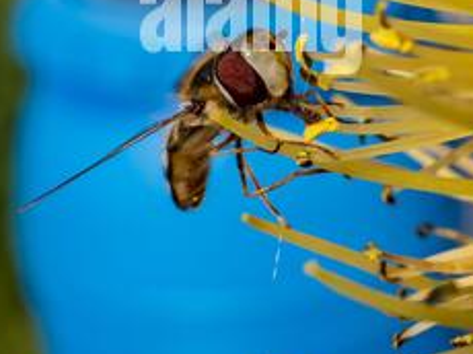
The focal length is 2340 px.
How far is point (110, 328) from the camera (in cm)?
12.8
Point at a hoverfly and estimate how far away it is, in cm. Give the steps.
Position in the image: (202, 136)
Edge pixels: (21, 210), (290, 66)
Size in the image = √((290 − 21)² + (210 − 66)²) = 305 px
Real size ≈ 1.1 cm
Depth = focal length × real size ÷ size in the image = 2340 × 1.1 ÷ 305 = 8.4 cm
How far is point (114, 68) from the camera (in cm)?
12.2
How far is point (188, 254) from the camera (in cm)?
12.3
